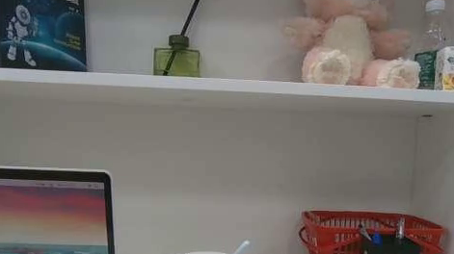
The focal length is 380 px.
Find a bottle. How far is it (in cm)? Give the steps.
Location: (178, 58)
Opposite edges: (154, 54), (200, 56)
Size in pixels = √((200 − 154)² + (56 − 54)²) = 46 px
Physical size ≈ 9.0 cm
Depth = focal length × physical size ÷ size in pixels = 380 × 9.0 ÷ 46 = 74.3 cm
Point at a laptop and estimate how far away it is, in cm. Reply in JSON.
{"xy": [33, 233], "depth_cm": 41.9}
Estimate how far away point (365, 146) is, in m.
0.82
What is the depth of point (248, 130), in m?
0.80
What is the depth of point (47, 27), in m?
0.67
